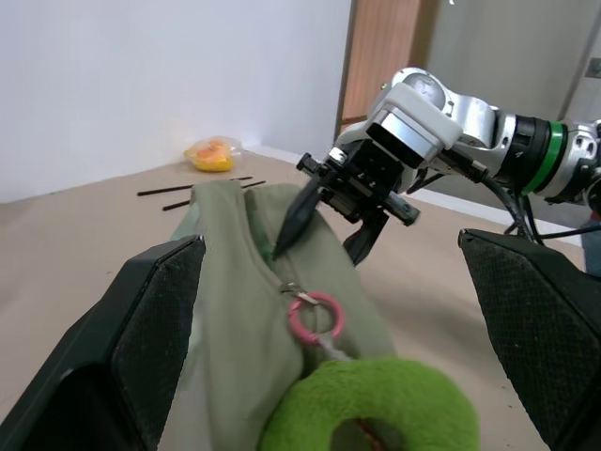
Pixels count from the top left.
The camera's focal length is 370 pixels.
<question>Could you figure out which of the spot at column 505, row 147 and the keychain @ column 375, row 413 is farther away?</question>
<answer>The spot at column 505, row 147.</answer>
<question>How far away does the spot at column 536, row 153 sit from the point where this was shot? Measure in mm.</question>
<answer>293 mm.</answer>
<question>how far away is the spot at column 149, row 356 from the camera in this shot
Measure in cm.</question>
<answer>6.7 cm.</answer>
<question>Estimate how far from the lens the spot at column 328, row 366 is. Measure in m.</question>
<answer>0.170 m.</answer>
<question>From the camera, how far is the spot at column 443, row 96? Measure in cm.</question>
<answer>27.7 cm.</answer>
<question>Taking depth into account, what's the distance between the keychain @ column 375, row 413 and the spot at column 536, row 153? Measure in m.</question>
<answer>0.251 m.</answer>
